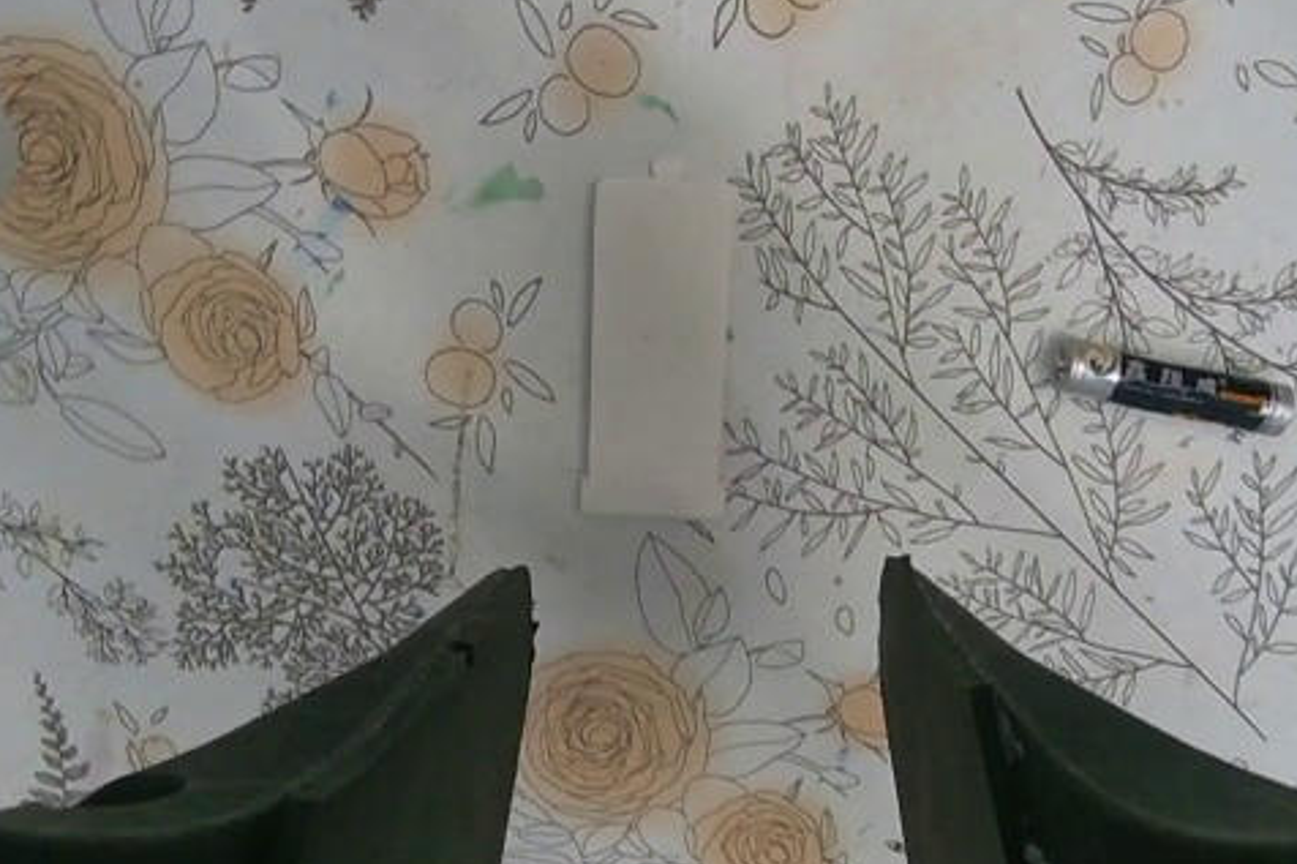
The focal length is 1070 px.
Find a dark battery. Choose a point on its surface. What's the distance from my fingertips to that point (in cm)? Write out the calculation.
Where the fingertips would meet: at (705, 594), depth ≈ 14.9 cm
Dark battery: at (1104, 374), depth ≈ 18.7 cm
Ahead = object depth - fingertip depth = 18.7 - 14.9 = 3.8 cm
Right of the fingertips ≈ 7.0 cm
Down from the fingertips ≈ -3.3 cm
Distance = √(ahead² + right² + down²) = √(3.8² + 7.0² + (-3.3)²) = 8.6 cm
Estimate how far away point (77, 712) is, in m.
0.214
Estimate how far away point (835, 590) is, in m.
0.208
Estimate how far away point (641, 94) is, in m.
0.183
